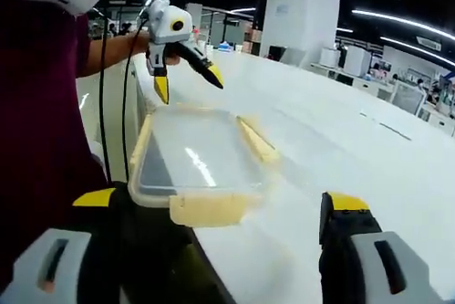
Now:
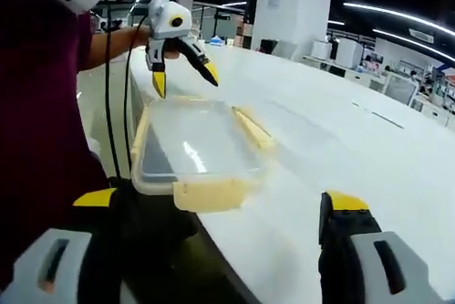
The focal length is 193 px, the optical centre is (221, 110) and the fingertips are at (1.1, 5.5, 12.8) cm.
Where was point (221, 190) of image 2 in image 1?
[220, 205]
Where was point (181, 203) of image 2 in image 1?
[178, 217]
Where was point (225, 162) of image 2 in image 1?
[227, 174]
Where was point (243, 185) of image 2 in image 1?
[243, 200]
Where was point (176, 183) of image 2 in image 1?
[173, 197]
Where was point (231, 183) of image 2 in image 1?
[230, 199]
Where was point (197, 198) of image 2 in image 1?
[194, 212]
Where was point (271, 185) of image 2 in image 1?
[274, 200]
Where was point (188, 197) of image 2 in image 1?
[185, 211]
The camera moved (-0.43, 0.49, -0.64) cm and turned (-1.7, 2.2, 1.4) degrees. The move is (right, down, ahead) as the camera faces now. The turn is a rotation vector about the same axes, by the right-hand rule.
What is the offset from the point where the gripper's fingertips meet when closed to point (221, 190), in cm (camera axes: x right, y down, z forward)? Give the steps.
Match in image 1: (220, 205)
Lens distortion: small
With the camera's turn undone = (220, 205) rotated by (1.7, -2.2, -1.4) degrees = (215, 198)
Shift in y = 198 − 190 = 8 px, too small to triangulate
Estimated depth ≈ 15.2 cm
Right of the camera ≈ 0.1 cm
Down from the camera ≈ 6.7 cm
Offset = (right, down, depth) − fingertips = (0.1, 6.7, 15.2) − (1.1, 5.5, 12.8) = (-1.0, 1.2, 2.4) cm
Would the fingertips close on that exact spot? no
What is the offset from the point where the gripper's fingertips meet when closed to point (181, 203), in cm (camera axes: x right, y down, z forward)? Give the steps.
Match in image 1: (178, 217)
Lens distortion: too large to triangulate
Estimated depth ≈ 13.6 cm
Right of the camera ≈ -3.0 cm
Down from the camera ≈ 7.2 cm
Offset = (right, down, depth) − fingertips = (-3.0, 7.2, 13.6) − (1.1, 5.5, 12.8) = (-4.1, 1.7, 0.8) cm
Would the fingertips close on that exact spot? maybe
